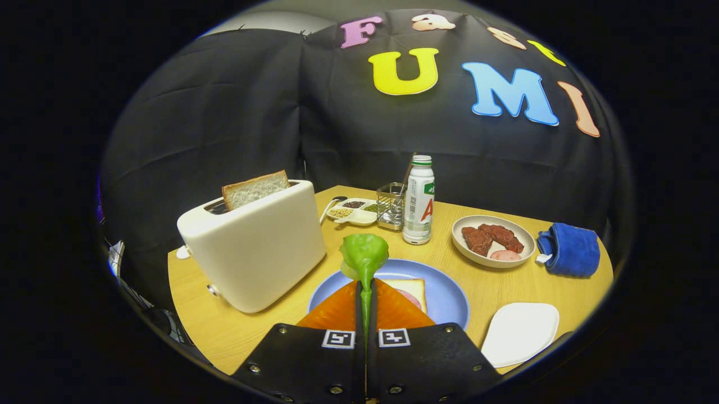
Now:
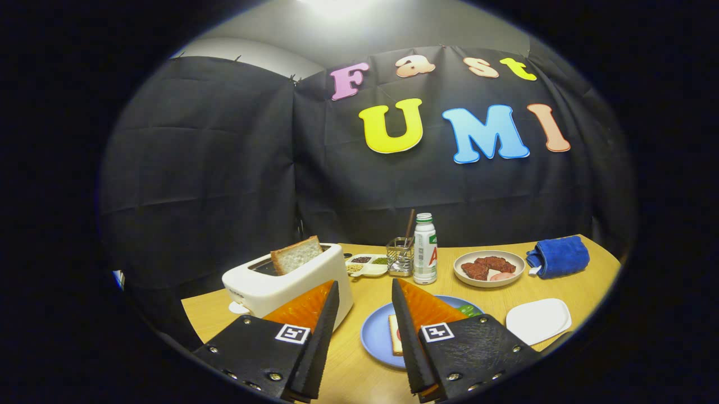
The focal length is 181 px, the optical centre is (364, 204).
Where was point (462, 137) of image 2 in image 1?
[483, 89]
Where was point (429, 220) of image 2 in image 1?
[427, 163]
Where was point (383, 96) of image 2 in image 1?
[396, 44]
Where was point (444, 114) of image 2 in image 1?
[463, 65]
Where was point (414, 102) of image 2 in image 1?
[430, 51]
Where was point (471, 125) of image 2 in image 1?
[494, 80]
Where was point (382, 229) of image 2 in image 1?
[383, 173]
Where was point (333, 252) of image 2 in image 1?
[296, 189]
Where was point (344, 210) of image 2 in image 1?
[346, 153]
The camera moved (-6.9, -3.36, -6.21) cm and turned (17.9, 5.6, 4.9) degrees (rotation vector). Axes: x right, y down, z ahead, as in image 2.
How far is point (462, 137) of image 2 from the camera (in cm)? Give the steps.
Match in image 1: (483, 89)
Lens distortion: too large to triangulate
Estimated depth ≈ 61.9 cm
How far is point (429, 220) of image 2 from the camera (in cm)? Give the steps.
Match in image 1: (427, 163)
Lens distortion: too large to triangulate
Estimated depth ≈ 39.1 cm
